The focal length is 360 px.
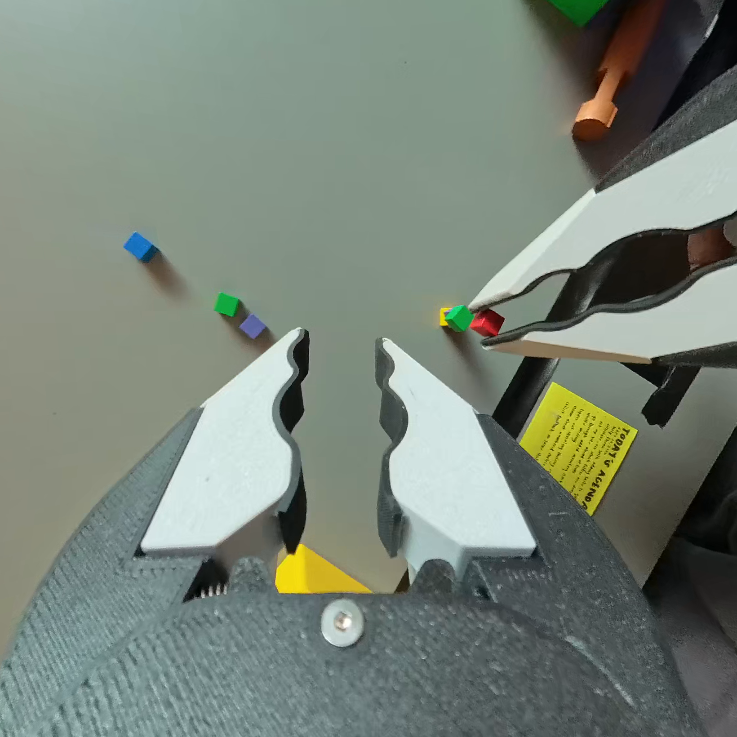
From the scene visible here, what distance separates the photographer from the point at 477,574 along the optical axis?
0.062 meters

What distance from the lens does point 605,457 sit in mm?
264

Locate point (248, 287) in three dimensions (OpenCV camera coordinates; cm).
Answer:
(-6.8, -4.5, 20.0)

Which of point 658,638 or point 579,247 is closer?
point 658,638

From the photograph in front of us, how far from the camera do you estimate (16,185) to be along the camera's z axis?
0.558 feet

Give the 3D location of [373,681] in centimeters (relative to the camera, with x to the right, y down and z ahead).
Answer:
(0.0, 3.9, 4.4)

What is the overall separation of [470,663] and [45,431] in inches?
9.13

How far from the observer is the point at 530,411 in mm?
248

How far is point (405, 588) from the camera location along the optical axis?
0.240m

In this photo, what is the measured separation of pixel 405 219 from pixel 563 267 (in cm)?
10.0

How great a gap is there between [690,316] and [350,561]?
212 millimetres

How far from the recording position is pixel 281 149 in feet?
0.645

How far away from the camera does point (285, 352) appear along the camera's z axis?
11.5cm

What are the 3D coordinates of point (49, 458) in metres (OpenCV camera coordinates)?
(-0.174, 0.049, 0.185)

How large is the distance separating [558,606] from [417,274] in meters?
0.188

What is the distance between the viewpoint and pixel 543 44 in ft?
0.729

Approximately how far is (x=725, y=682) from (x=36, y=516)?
43.3 cm

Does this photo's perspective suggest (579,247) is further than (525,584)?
Yes

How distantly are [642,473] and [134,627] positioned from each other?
1.058 feet

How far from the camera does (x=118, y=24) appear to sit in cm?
17.3
